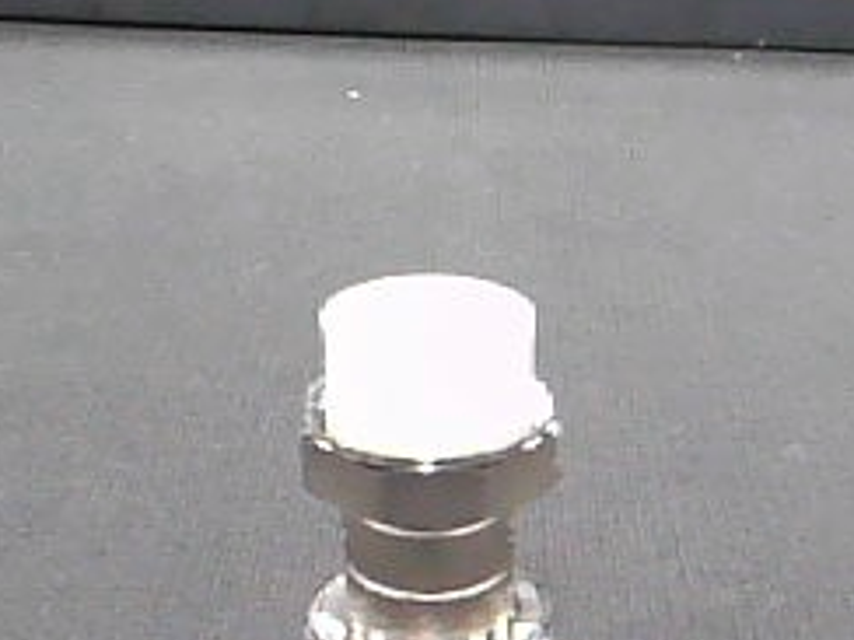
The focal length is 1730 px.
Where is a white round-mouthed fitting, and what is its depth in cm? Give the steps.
Pixel: (428, 354)
Edges: (325, 370), (535, 363)
Apparent size = √((535 - 325)² + (370 - 363)²) = 210 px
Physical size ≈ 3.8 cm
Distance = focal length × physical size / apparent size = 1730 × 3.8 / 210 = 31.3 cm
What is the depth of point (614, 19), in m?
0.881
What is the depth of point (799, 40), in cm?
88.2
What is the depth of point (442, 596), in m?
0.312
